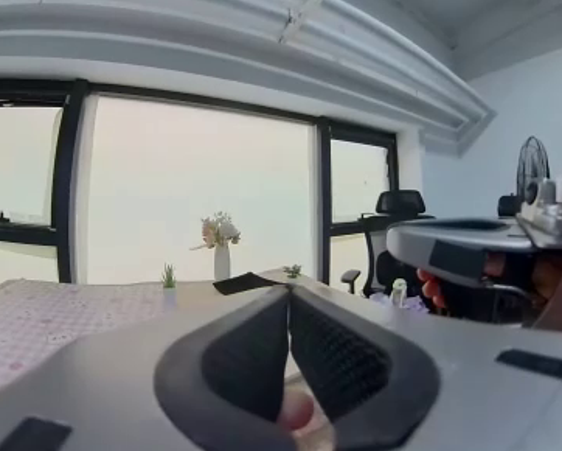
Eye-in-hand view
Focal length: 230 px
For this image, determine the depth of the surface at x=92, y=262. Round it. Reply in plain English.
From the viewpoint of this photo, the surface at x=92, y=262 is 1.2 metres away.

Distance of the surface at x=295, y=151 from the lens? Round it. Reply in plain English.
The surface at x=295, y=151 lies at roughly 1.7 metres from the camera.

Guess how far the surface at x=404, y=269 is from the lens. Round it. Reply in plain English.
The depth of the surface at x=404, y=269 is 1.5 metres.

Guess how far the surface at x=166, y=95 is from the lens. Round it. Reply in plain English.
The surface at x=166, y=95 appears at a camera distance of 1.2 metres.

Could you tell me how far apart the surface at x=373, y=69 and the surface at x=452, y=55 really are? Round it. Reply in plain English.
The straight-line distance between the surface at x=373, y=69 and the surface at x=452, y=55 is 2.2 metres.

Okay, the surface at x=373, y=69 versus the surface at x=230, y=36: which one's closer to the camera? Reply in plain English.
From the camera's viewpoint, the closer of the surface at x=373, y=69 and the surface at x=230, y=36 is the surface at x=230, y=36.

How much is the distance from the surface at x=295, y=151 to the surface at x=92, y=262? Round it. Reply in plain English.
The surface at x=92, y=262 lies at a distance from the surface at x=295, y=151 of about 1.6 metres.

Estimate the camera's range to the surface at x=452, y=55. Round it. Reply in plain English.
In camera coordinates, the surface at x=452, y=55 has a depth of 2.1 metres.

